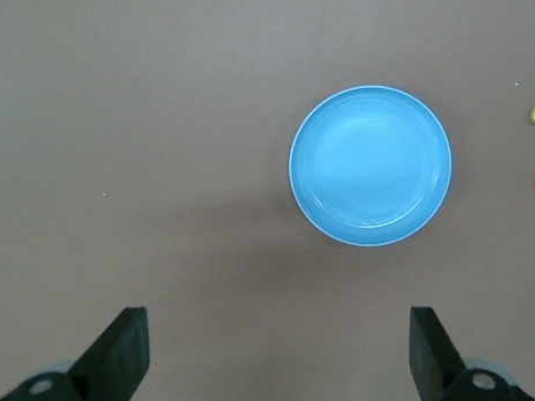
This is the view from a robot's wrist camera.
Q1. How much reach is still needed along the approach axis to get level with the blue plate at column 369, row 156? In mm, please. Answer in a sentence.
A1. The forward distance from the fingertips along the gripper's axis to the blue plate at column 369, row 156 is 392mm.

Q2. how far is the blue plate at column 369, row 156 off the gripper line vertically in the hand cam
In mm, please. Answer in a sentence.
A2. Relative to where the jaws point in the wrist view, the blue plate at column 369, row 156 is 19mm up.

